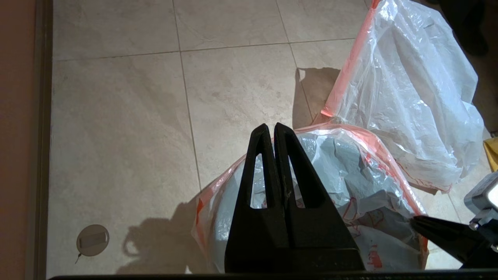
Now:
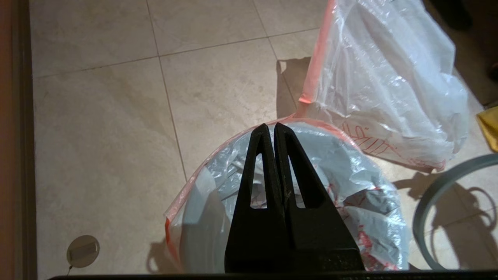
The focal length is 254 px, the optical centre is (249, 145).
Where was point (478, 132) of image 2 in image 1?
[484, 159]
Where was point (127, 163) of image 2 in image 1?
[142, 156]
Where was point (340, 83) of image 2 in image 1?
[364, 101]
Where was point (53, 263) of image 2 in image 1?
[62, 249]
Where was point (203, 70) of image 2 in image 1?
[223, 70]
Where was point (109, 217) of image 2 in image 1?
[120, 208]
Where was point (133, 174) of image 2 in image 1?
[147, 168]
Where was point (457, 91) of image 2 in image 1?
[475, 120]
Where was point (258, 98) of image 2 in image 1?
[275, 104]
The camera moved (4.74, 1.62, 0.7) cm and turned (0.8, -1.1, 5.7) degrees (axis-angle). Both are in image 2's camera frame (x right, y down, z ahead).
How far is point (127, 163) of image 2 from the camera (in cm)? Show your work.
Match in image 1: (142, 156)
Lens distortion: small
Corrected for the turn = (142, 156) rotated by (-0.8, 1.1, -5.7) degrees = (149, 170)
Shift in x = 149 - 127 = 22 px
Pixels from centre = 149 - 249 = -100 px
Depth = (focal length · move right - pixels from centre · move ahead) / shift = (254 · 4.74 - (-100) · 0.7) / 22 = (1203.96 - (-70)) / 22 = 1273.96 / 22 = 57.9 cm
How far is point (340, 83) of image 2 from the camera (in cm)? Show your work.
Match in image 1: (364, 101)
Lens distortion: small
Corrected for the turn = (364, 101) rotated by (-0.8, 1.1, -5.7) degrees = (365, 93)
Shift in x = 365 - 340 = 25 px
Pixels from centre = 365 - 249 = 116 px
Depth = (focal length · move right - pixels from centre · move ahead) / shift = (254 · 4.74 - 116 · 0.7) / 25 = (1203.96 - 81.2) / 25 = 1122.76 / 25 = 44.9 cm
